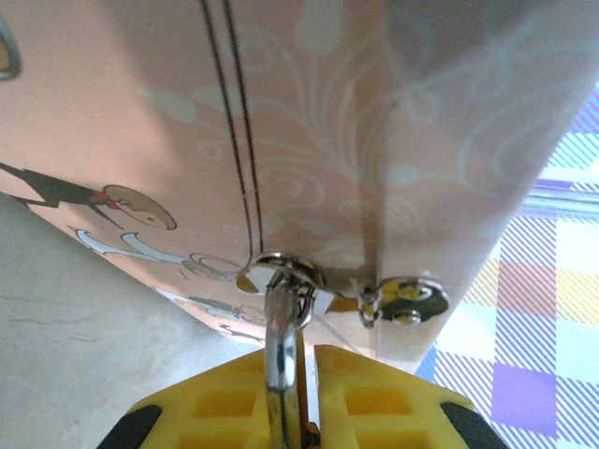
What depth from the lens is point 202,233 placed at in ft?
0.22

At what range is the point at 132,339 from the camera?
12.4cm

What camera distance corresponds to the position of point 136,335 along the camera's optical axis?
0.412 feet

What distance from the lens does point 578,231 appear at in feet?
2.09

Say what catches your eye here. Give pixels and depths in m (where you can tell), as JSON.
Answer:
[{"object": "round silver disc", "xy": [408, 298]}, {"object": "small silver ring", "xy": [285, 267]}, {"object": "key", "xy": [278, 351], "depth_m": 0.058}]

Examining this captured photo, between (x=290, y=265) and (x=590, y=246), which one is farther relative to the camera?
(x=590, y=246)

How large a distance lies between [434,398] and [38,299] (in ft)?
0.30

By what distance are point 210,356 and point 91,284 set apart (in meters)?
0.09

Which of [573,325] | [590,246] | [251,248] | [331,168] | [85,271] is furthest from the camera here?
[590,246]

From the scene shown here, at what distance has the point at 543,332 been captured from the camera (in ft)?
1.94

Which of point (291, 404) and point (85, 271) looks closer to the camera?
point (291, 404)

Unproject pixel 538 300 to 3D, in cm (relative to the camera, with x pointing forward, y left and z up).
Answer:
(61.1, -41.1, -12.6)

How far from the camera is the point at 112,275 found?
112 millimetres

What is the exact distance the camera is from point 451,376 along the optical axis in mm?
597

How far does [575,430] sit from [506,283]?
22.7cm

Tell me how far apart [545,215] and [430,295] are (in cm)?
73.0

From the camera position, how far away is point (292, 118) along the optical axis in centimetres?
4.2

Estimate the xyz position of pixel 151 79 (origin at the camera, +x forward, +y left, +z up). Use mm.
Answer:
(40, 16, 16)
